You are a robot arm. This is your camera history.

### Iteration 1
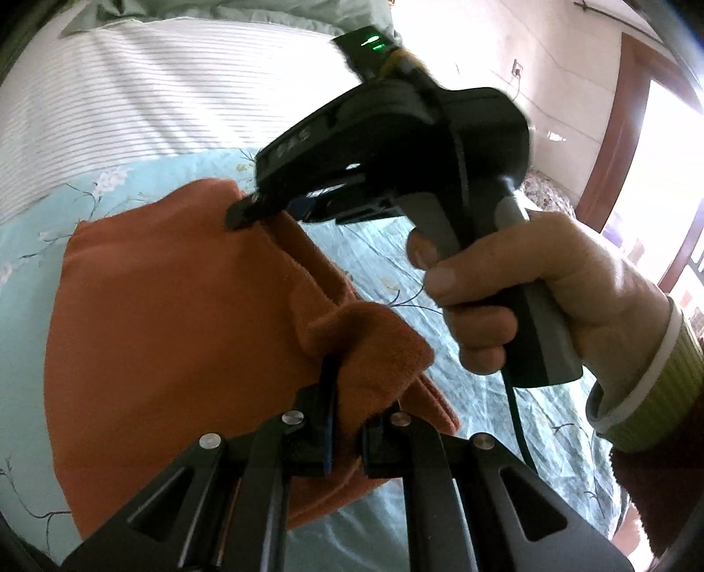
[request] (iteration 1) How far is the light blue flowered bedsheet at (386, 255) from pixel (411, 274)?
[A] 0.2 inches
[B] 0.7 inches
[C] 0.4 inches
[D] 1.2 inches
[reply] D

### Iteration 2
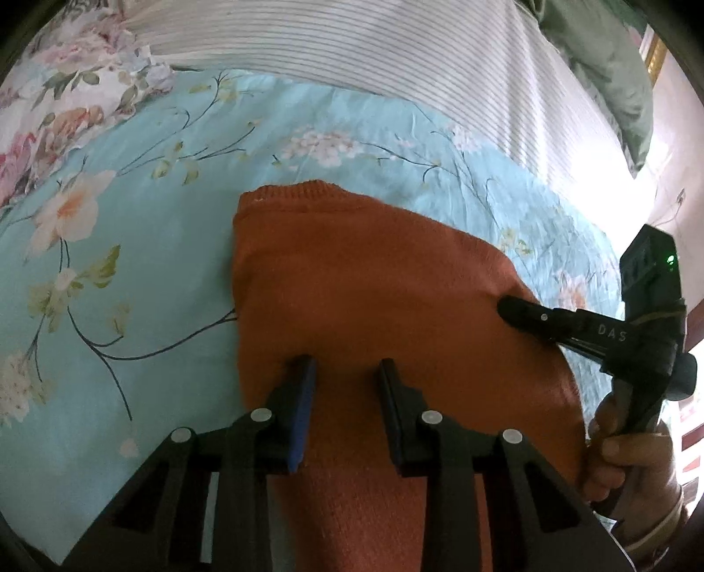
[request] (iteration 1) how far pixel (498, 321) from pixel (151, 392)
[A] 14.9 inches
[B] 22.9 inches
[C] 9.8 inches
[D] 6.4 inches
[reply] D
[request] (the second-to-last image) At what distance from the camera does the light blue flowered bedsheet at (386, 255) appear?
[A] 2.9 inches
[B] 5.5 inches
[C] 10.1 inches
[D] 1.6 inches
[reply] C

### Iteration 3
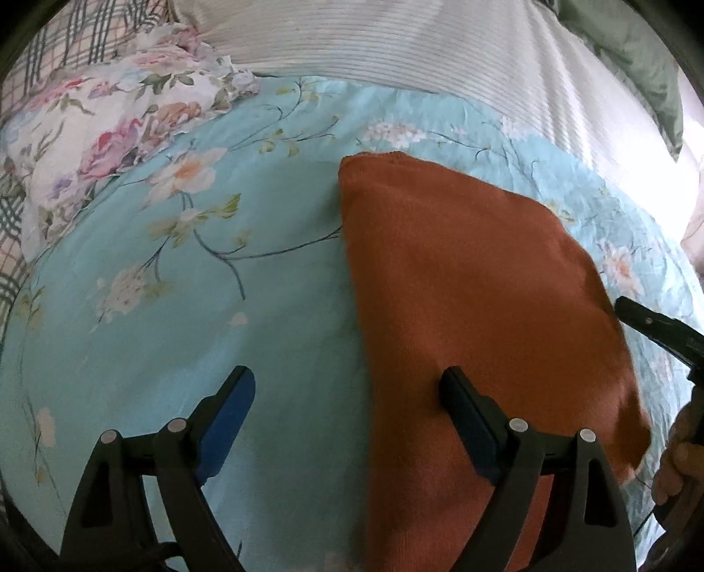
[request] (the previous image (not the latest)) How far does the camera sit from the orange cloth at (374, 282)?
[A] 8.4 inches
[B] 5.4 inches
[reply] B
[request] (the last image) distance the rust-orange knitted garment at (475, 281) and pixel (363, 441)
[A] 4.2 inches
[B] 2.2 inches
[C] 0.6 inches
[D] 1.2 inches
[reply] A

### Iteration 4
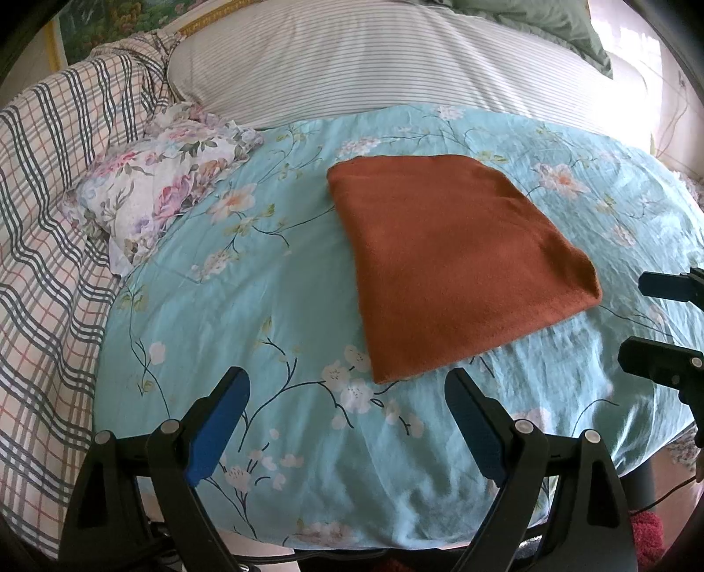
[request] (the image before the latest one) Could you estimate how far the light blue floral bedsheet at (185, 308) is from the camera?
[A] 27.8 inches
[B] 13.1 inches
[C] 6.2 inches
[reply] C
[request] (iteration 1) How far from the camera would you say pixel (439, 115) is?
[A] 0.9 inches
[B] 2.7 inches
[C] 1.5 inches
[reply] B
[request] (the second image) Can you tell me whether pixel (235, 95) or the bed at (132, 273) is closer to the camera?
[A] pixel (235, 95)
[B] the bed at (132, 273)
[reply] B
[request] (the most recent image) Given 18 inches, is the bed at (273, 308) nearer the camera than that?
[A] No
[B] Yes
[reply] B
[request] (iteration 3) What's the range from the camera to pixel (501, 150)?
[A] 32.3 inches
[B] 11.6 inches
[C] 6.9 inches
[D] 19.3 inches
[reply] B
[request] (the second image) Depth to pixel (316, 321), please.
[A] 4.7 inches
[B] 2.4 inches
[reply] A
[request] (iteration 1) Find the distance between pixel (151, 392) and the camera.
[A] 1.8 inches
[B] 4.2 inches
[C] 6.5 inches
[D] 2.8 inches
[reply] B
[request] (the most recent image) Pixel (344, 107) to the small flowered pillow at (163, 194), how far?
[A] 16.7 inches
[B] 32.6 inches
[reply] A
